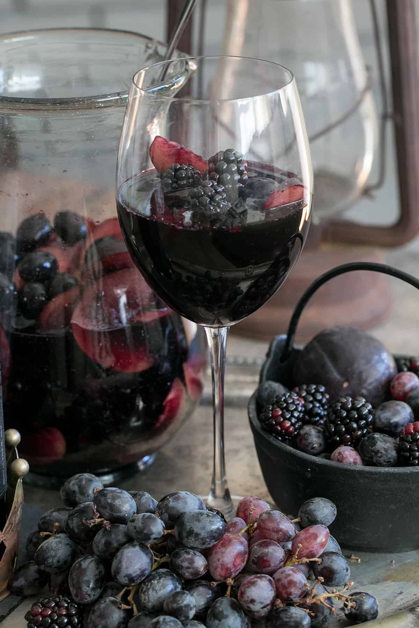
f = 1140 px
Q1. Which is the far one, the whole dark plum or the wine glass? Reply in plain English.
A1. The whole dark plum is the more distant one.

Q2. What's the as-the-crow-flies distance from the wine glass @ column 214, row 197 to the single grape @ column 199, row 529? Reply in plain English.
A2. 140 mm

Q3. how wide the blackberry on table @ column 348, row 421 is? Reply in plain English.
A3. 22 mm

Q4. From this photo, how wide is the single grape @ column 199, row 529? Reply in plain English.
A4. About 16 mm.

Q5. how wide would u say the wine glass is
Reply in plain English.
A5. I'd say 85 mm.

